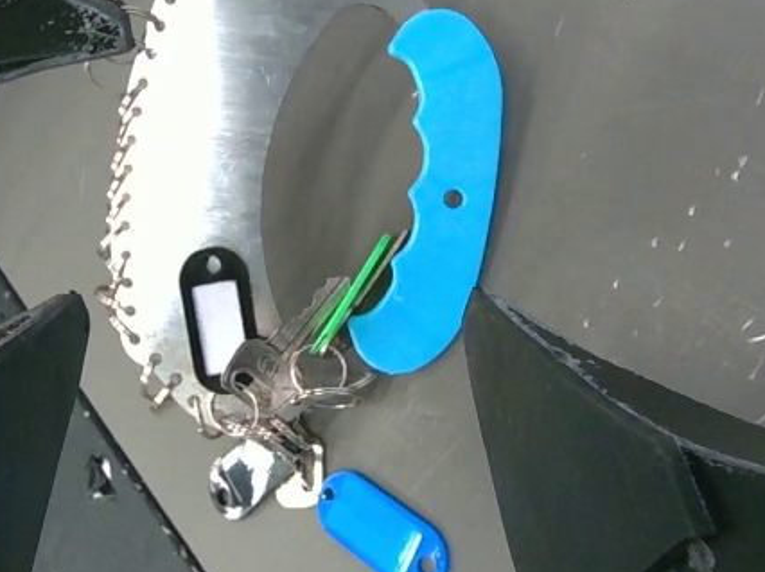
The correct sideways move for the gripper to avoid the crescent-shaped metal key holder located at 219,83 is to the right.
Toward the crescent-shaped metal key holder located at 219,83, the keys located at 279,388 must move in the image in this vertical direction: up.
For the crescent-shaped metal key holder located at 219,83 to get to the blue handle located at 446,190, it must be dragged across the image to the right.
